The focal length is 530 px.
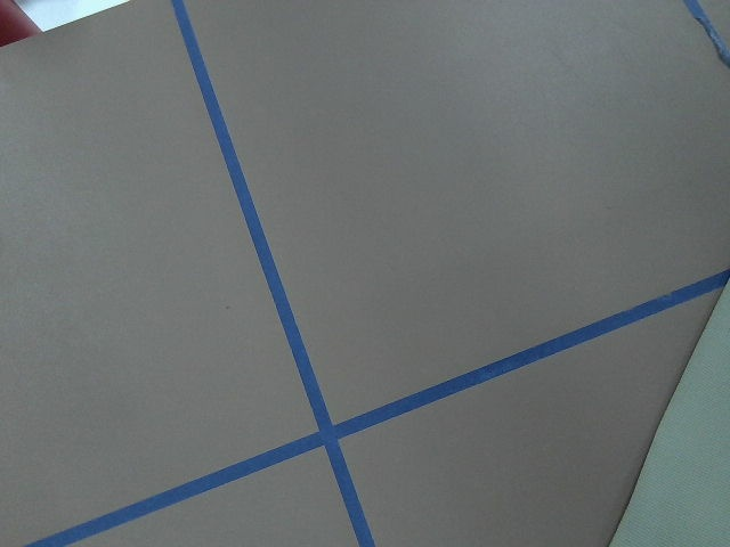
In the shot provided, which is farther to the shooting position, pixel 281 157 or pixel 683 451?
pixel 281 157

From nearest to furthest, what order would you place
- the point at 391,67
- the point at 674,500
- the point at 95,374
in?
the point at 674,500 → the point at 95,374 → the point at 391,67

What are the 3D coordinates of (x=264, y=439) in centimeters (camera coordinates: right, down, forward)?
(-7.2, 11.5, 37.6)

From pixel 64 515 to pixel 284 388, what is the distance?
177 mm

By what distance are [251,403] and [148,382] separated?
7.8 cm

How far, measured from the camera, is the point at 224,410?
15.01 inches

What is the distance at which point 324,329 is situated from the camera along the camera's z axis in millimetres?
391

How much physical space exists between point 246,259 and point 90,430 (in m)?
0.166

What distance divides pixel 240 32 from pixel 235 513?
37.8 cm

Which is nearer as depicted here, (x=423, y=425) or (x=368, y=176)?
(x=423, y=425)

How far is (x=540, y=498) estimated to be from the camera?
14.19 inches

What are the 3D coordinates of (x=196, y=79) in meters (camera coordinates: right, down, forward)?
(-0.140, -0.163, 0.438)

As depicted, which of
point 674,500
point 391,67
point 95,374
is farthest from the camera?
point 391,67

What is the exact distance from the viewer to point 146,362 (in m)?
0.391

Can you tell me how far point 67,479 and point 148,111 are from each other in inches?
11.33

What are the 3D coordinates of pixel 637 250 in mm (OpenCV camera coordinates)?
(202, -20, 395)

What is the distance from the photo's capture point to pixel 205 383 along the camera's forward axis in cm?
38.6

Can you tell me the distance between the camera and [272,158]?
1.383 ft

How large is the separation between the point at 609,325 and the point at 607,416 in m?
0.064

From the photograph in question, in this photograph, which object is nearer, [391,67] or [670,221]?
[670,221]

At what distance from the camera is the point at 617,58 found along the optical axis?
42.9 centimetres

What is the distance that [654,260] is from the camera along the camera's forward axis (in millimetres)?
392

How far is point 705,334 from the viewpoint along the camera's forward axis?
0.376 metres
